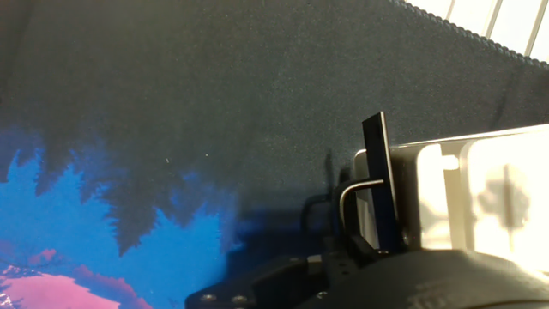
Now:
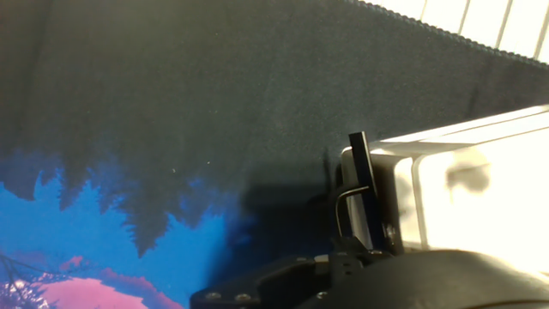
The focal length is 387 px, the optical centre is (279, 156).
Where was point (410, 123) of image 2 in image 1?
[430, 129]
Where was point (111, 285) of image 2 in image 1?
[86, 285]
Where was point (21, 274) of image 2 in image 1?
out of view
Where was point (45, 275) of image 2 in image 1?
[11, 268]
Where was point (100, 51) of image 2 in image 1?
[98, 23]
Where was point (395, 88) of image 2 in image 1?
[417, 90]
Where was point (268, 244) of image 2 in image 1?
[266, 251]
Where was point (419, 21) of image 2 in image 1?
[446, 20]
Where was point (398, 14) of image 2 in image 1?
[424, 11]
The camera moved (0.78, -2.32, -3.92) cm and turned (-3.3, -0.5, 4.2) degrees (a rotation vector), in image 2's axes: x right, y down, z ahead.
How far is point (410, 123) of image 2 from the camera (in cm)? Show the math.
Match in image 1: (430, 129)
Lens distortion: small
Without the rotation = (430, 129) rotated by (3.3, 0.5, -4.2) degrees = (432, 95)
Shift in y = 95 - 123 = -28 px
Pixels from centre = 95 - 156 = -61 px
Depth = (focal length * move down - pixels from centre * move ahead) / shift = (387 * (-2.32) - (-61) * (-3.92)) / (-28) = (-897.84 - 239.12) / (-28) = -1136.96 / (-28) = 40.6 cm
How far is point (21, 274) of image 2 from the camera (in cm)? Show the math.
Match in image 1: out of view, so can't triangulate
Estimated depth: about 38.7 cm
